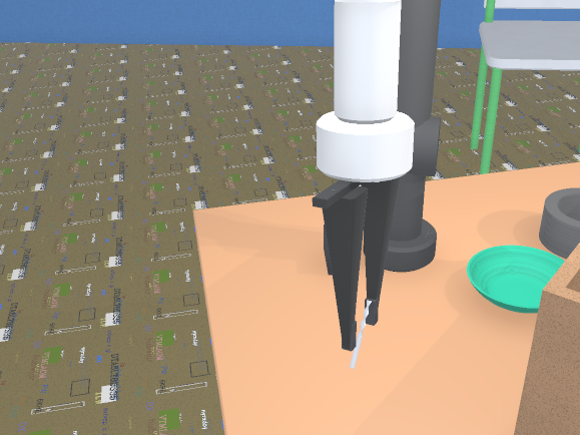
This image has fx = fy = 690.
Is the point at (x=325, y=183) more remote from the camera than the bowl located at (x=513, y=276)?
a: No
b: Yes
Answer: b
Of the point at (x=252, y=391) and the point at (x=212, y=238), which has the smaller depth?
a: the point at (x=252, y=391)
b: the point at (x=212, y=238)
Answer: a
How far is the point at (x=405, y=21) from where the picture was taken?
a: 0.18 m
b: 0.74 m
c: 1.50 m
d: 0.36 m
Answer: b
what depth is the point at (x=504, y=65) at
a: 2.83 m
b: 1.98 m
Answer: b
